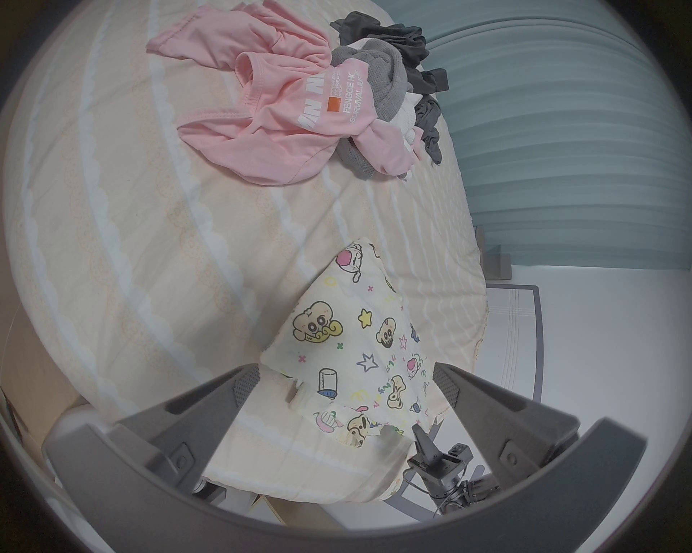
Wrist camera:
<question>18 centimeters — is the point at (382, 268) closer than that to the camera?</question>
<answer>no</answer>
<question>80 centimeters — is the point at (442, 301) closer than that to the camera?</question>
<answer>yes</answer>
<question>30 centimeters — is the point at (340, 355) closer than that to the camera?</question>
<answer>yes</answer>
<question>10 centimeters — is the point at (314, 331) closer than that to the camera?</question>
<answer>no</answer>
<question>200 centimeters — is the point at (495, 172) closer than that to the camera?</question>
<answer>yes</answer>
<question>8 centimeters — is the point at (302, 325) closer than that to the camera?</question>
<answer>no</answer>
